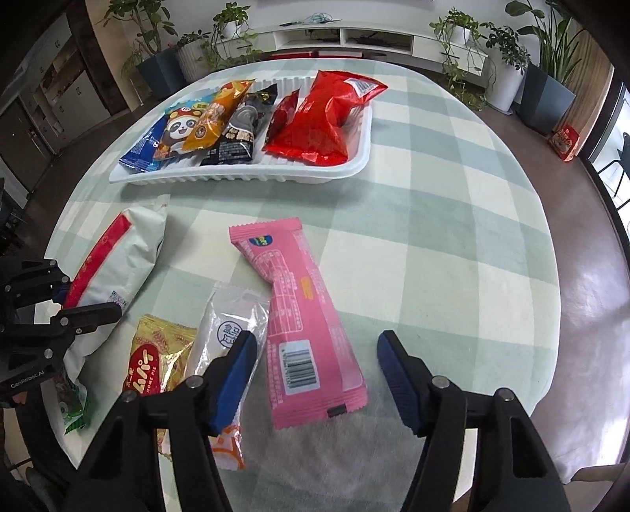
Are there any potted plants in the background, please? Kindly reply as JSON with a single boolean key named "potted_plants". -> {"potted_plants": true}
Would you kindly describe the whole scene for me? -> A round-edged table with a pale green and white checked cloth holds a white tray of colourful snack packets, with more packets lying loose in front of it. Black robotic grippers reach in from the left and the bottom of the view. Behind the table there are potted plants and a low white cabinet in a room with a shiny floor.
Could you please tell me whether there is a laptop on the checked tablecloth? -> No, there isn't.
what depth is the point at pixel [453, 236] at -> ~146 mm
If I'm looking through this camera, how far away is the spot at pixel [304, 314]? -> ~109 mm
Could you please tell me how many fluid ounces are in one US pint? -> 16 US fluid ounces.
